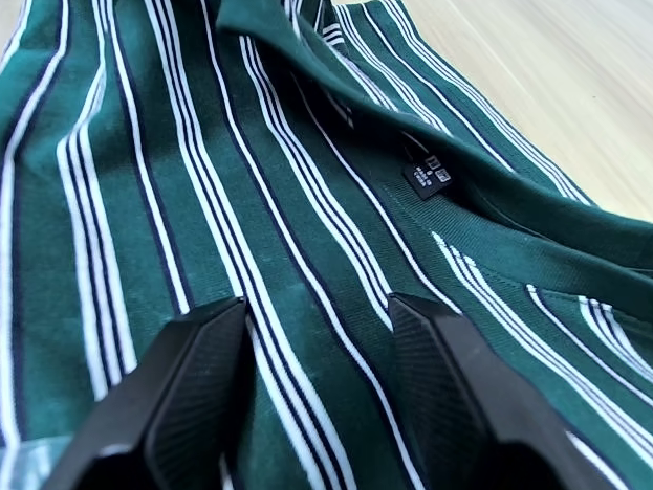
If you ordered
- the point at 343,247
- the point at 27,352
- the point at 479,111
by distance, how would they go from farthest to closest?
the point at 479,111 > the point at 343,247 > the point at 27,352

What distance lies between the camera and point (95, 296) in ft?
0.30

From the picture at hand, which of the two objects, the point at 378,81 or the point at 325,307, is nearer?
the point at 325,307

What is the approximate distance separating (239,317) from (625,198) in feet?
0.62

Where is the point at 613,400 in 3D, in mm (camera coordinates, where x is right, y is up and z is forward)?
(94, -51, 100)

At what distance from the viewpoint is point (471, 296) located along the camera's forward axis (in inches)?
4.68

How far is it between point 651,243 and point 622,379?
0.173 feet

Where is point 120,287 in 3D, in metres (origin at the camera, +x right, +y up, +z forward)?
(-0.062, -0.013, 0.096)

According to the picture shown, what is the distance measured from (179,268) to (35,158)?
62 mm

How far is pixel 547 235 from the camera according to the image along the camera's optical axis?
128 millimetres

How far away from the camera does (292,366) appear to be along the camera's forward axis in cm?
9.0

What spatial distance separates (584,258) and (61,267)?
0.573ft

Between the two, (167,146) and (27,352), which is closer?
(27,352)

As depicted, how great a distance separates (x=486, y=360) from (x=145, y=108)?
142 millimetres

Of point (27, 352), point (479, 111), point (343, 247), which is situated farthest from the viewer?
point (479, 111)

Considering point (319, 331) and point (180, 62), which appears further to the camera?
point (180, 62)

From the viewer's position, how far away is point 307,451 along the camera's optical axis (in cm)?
7.9

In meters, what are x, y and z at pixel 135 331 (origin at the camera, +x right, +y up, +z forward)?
(-0.055, -0.025, 0.091)

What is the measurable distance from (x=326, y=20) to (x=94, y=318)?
20.2cm

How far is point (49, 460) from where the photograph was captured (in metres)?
0.07

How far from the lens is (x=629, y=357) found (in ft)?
0.36

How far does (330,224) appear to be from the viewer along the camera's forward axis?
12.1cm

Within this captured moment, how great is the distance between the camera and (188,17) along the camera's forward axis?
13.5 centimetres
